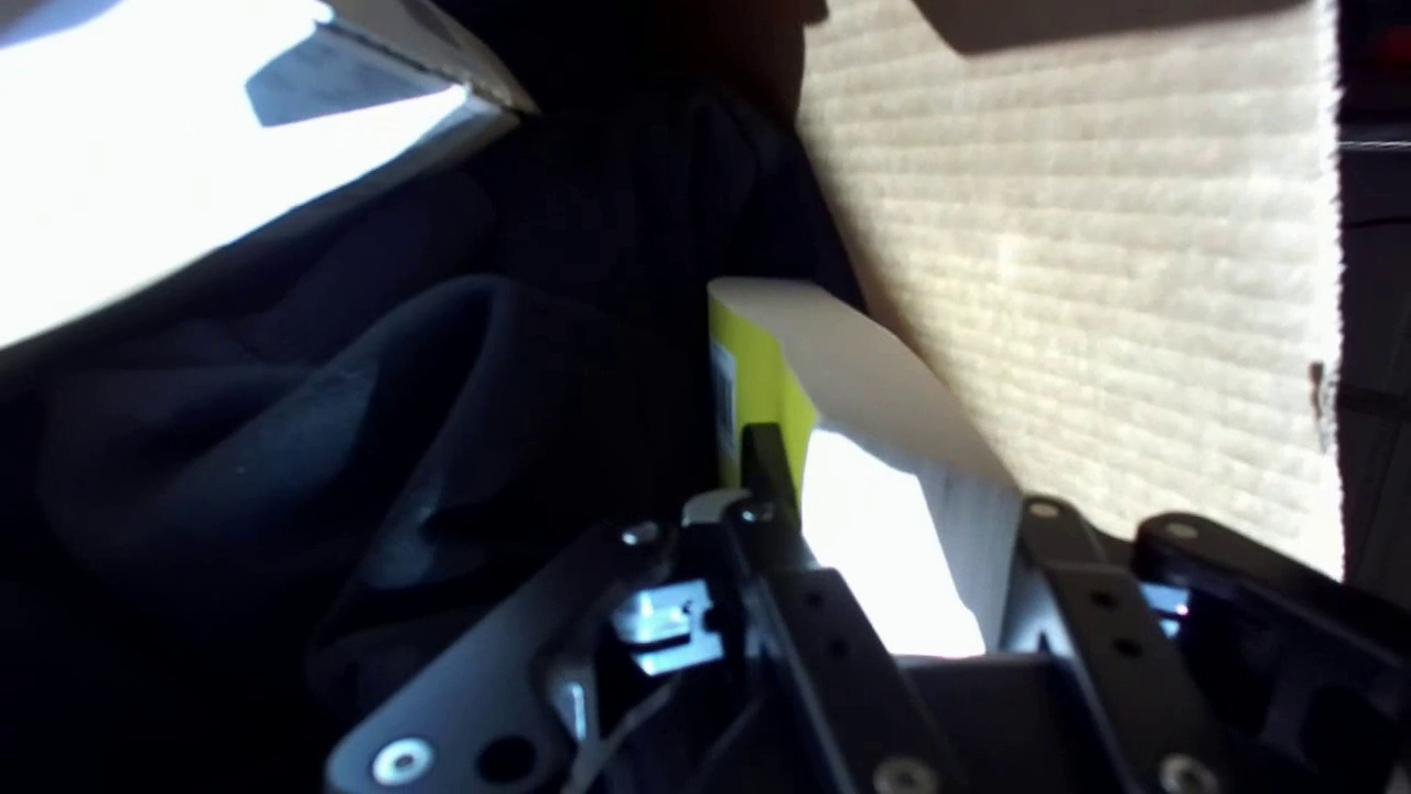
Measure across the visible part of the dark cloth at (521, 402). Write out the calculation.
Physical size ~ 19.6 cm
Opposite edges: (13, 661), (838, 242)
Size in the image = sqrt((838 - 13)**2 + (661 - 242)**2) = 925 px
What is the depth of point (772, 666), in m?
0.093
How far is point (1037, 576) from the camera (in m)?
0.107
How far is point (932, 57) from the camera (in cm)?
16.6
